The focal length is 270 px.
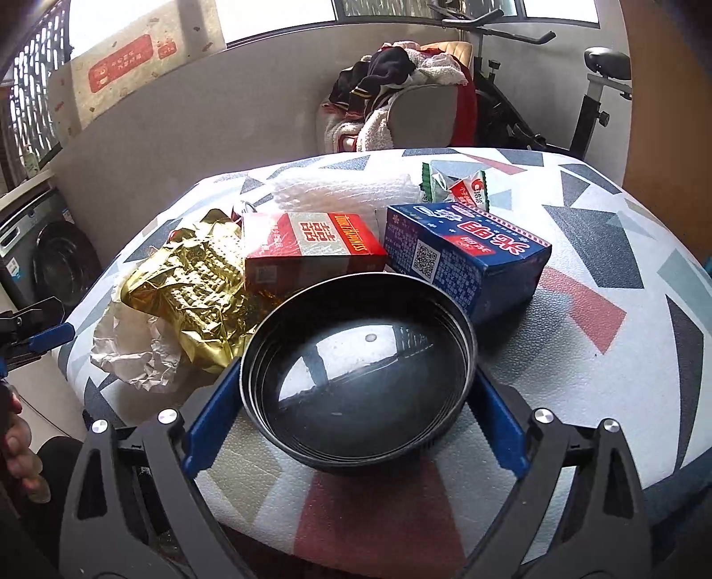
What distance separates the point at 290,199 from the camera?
0.229 metres

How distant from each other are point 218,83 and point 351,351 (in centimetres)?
129.7

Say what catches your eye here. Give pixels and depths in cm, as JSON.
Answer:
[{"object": "black plastic bowl", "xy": [358, 378], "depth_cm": 11.5}]

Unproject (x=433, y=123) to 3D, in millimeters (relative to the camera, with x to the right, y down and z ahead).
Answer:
(256, -539, 771)

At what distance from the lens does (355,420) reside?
0.331 feet

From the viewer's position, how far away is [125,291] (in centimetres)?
15.0

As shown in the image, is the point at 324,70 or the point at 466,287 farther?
the point at 324,70

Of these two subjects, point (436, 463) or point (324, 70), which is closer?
point (436, 463)

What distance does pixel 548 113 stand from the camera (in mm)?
831

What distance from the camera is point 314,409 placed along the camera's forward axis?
0.106 meters

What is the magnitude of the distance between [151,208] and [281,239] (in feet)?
4.426

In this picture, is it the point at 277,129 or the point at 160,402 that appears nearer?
the point at 160,402

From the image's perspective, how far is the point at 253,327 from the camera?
0.498ft

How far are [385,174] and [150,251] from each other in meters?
0.401

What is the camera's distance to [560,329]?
139mm

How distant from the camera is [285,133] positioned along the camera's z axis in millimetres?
1100

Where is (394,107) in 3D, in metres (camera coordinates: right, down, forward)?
(0.112, -0.529, 0.687)

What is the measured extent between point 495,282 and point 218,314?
0.157 m
